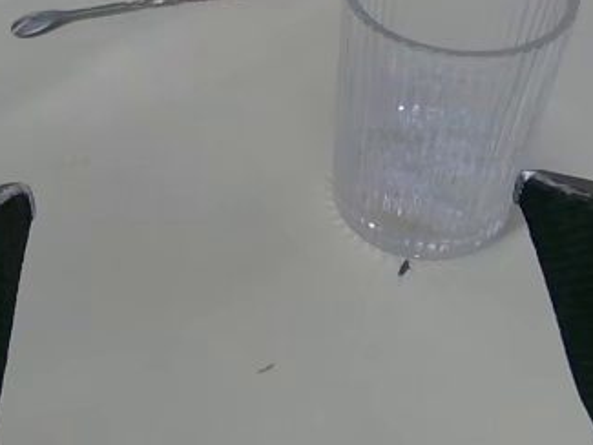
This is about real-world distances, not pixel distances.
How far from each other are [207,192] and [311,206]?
0.137ft

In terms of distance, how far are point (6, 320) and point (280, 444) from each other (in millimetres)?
147

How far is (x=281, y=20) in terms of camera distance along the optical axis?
1.167ft

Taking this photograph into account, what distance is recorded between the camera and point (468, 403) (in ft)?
0.764

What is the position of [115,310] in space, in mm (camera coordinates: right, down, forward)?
(-63, 31, 250)

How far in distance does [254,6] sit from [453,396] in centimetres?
22.1

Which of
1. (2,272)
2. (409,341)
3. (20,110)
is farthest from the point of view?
(20,110)

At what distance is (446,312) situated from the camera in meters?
0.255

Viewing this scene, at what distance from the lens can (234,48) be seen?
34.1 cm

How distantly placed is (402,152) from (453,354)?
0.068m

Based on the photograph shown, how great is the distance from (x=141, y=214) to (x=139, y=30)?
0.121 meters

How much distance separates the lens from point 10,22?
35.3 centimetres

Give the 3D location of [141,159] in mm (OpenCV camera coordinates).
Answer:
(-65, -26, 295)

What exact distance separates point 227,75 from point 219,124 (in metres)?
0.033

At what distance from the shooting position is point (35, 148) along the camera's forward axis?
29.7cm

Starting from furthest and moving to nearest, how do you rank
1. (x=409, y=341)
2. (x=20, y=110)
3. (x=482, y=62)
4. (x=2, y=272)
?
(x=20, y=110), (x=409, y=341), (x=482, y=62), (x=2, y=272)

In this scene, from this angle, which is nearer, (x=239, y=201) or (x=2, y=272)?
(x=2, y=272)

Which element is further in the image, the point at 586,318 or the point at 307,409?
the point at 307,409

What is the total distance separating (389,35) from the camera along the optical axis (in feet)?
0.670

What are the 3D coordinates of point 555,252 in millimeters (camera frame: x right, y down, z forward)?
(34, 4, 101)

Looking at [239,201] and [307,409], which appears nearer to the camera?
[307,409]

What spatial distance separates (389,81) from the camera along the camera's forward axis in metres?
0.215

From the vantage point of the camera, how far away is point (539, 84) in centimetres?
21.5
